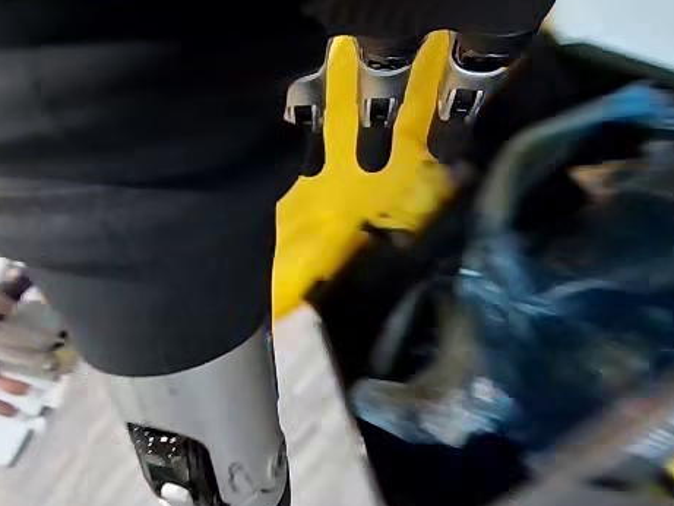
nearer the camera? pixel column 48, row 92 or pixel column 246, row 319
The nearer one is pixel column 48, row 92.
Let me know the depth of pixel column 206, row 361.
Roughly 6.6 centimeters from the viewpoint.
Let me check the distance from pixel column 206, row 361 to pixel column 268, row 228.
Approximately 2.3 centimeters.
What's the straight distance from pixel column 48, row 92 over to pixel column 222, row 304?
It comes to 3.3 centimeters.
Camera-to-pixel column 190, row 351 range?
Approximately 6.3 centimeters.
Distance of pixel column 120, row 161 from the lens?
4.8 centimeters, roughly.
